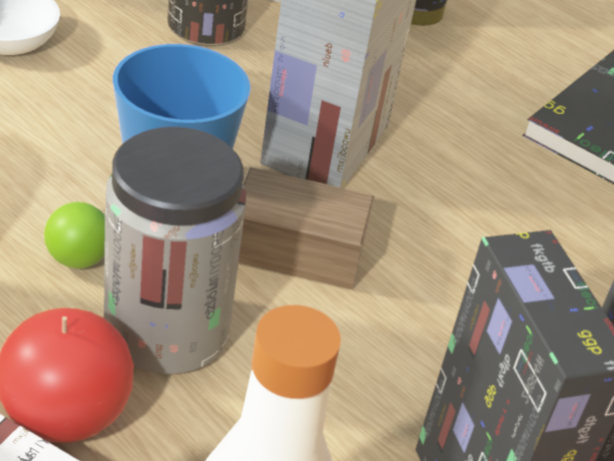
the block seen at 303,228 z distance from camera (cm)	73.6
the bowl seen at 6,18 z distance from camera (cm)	93.8
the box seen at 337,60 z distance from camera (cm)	76.5
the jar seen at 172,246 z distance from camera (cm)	60.9
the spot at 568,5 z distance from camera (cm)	109.1
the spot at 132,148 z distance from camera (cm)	62.6
